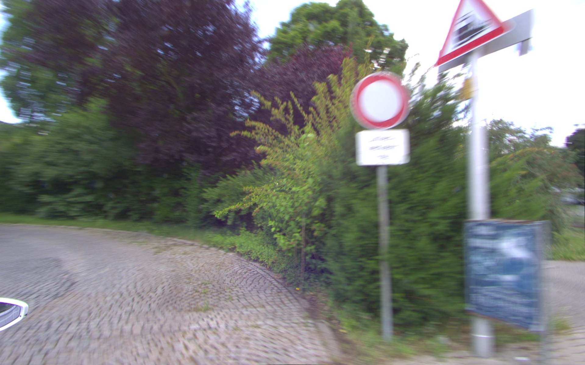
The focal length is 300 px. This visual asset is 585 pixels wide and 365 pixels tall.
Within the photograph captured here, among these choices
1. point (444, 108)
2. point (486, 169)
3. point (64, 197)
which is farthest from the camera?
point (64, 197)

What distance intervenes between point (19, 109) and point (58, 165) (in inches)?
650

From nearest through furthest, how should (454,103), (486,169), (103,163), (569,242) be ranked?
(486,169)
(454,103)
(569,242)
(103,163)

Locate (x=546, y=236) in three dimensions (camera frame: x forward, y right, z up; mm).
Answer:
(2388, 2027, -372)

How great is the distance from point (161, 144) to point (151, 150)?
29.6 inches

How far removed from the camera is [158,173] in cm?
1320

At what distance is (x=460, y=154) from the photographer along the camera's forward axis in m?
3.51

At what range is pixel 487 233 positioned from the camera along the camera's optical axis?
278 centimetres

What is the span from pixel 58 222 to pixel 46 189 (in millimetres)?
3296

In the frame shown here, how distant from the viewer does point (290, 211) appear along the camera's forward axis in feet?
17.0

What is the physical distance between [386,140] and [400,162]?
267 millimetres

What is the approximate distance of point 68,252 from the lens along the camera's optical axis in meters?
7.72

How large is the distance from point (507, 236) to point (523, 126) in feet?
25.7

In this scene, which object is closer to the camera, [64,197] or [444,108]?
[444,108]

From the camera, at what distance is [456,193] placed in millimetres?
3323

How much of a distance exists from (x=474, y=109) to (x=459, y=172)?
30.0 inches

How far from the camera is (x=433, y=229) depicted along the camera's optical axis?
3113 mm

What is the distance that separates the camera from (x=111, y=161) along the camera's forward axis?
40.3 feet

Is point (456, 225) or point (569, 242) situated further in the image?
point (569, 242)

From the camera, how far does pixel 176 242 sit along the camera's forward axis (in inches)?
386

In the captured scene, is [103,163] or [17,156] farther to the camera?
[17,156]

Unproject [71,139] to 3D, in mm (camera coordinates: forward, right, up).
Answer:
(13281, -9833, 2064)

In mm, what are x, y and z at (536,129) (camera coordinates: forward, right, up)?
(8879, 7228, 1678)
